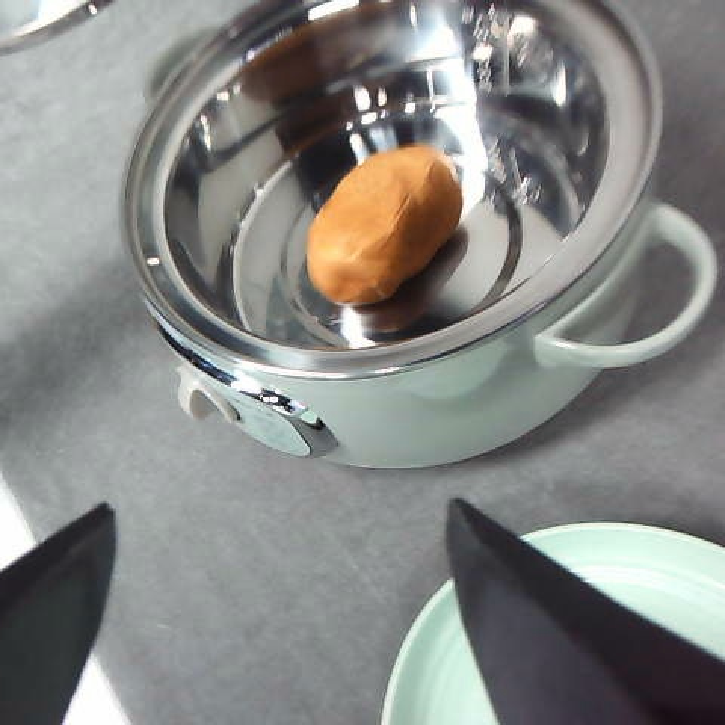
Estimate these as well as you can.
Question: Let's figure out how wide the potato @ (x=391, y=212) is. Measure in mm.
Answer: Approx. 60 mm

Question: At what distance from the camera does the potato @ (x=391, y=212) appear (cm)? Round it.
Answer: Approx. 32 cm

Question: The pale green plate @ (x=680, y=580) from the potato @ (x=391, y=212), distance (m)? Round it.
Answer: Approx. 0.21 m

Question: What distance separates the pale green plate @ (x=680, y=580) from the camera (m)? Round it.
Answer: Approx. 0.30 m

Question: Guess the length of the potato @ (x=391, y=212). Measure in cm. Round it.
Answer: Approx. 9 cm

